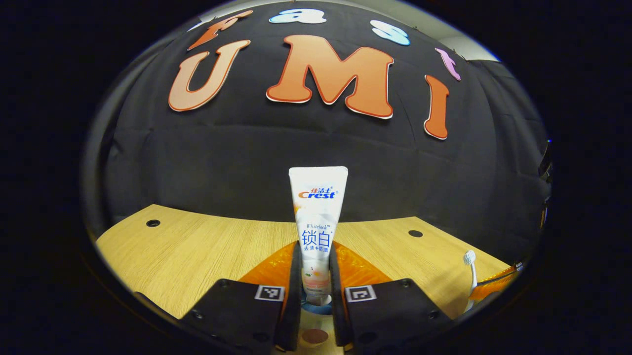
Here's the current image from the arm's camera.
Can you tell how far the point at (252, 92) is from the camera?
Around 35.4 centimetres
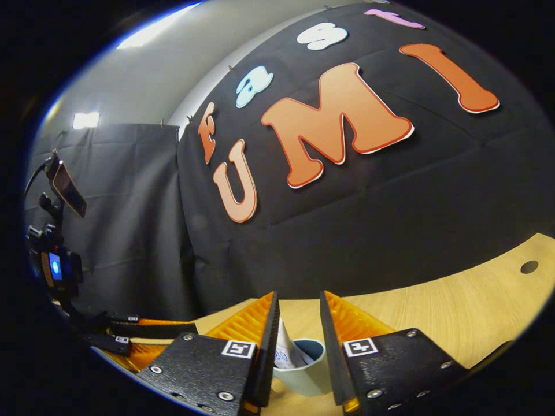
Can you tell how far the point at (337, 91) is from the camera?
Around 36.8 centimetres
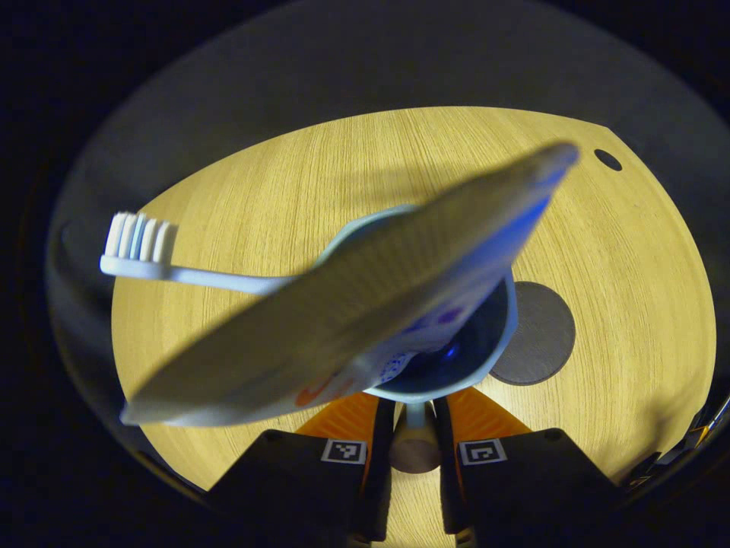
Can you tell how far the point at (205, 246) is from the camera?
Around 32.1 centimetres
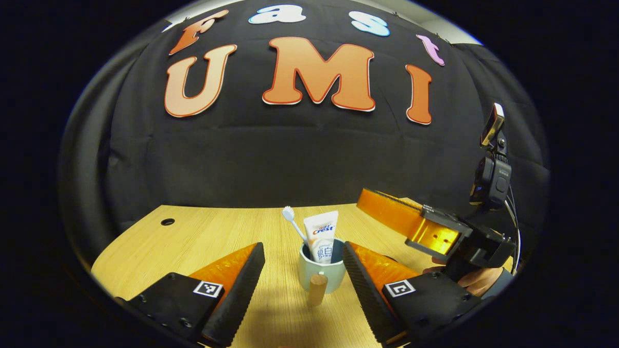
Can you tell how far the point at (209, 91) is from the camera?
Around 41.8 centimetres
